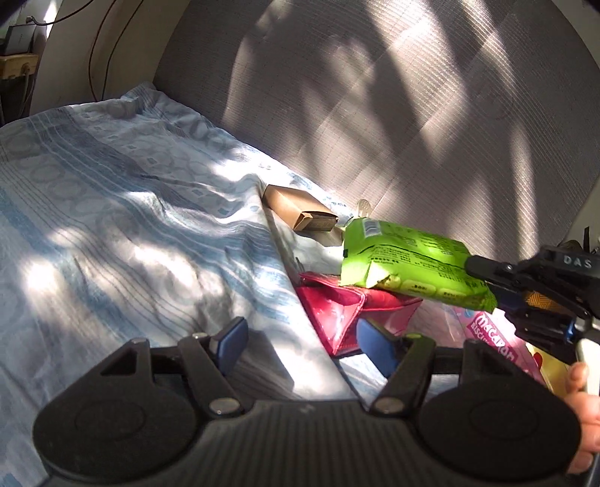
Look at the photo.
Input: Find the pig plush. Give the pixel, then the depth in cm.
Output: I can't see the pig plush here.
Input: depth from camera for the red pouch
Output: 18.2 cm
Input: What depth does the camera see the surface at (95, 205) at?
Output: 16.0 cm
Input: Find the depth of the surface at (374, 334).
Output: 12.2 cm
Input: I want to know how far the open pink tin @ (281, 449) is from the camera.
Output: I don't see any open pink tin in this image.
